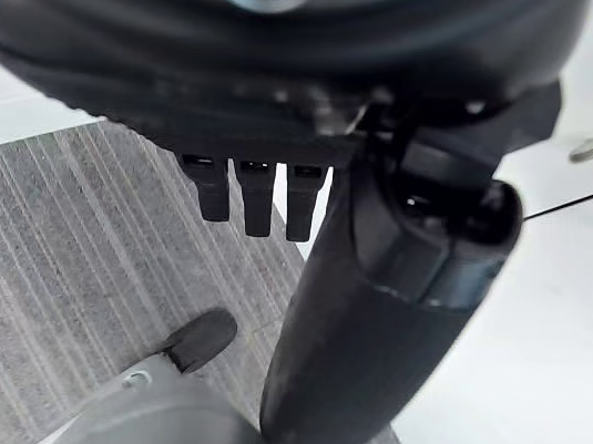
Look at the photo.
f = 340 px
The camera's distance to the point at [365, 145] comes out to 0.06m.
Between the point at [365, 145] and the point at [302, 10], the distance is 0.02m.
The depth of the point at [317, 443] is 0.07m.
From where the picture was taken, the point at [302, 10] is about 0.04m away.
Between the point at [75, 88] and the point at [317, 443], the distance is 0.08m.
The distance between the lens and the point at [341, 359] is 0.06m.
